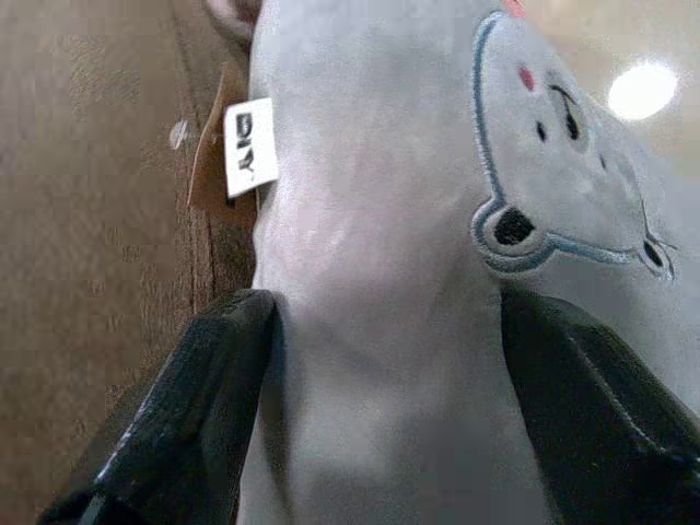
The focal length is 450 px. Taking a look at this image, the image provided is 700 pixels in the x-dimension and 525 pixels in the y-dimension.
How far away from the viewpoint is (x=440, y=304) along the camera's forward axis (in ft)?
0.31

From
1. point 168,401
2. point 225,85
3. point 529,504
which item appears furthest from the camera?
point 225,85

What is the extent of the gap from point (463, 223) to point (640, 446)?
0.165 ft

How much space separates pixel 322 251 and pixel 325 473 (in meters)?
0.05

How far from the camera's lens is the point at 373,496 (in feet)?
0.29

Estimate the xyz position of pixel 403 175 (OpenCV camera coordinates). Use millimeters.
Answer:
(11, -19, 98)

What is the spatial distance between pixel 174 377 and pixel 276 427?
3.8cm

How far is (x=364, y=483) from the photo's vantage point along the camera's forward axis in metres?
0.09

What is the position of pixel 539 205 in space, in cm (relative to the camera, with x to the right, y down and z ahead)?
(4.1, -1.3, 9.8)

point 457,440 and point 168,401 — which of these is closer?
point 168,401

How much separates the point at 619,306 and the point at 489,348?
1.41 inches

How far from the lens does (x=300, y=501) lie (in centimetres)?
9.3

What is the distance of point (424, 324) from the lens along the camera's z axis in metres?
0.09

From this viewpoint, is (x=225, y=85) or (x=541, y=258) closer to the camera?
(x=541, y=258)

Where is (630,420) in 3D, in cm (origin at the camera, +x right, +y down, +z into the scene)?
(3.9, 2.2, 6.3)

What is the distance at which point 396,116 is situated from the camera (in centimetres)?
10.1

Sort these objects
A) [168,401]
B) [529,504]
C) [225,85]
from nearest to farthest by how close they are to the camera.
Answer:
1. [168,401]
2. [529,504]
3. [225,85]

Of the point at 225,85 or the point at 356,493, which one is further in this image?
the point at 225,85

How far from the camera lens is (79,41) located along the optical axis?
164 mm

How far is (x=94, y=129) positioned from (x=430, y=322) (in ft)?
0.43

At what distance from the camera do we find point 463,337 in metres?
0.10

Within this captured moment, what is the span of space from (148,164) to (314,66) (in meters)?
0.07

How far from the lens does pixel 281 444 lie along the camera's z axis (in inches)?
3.76
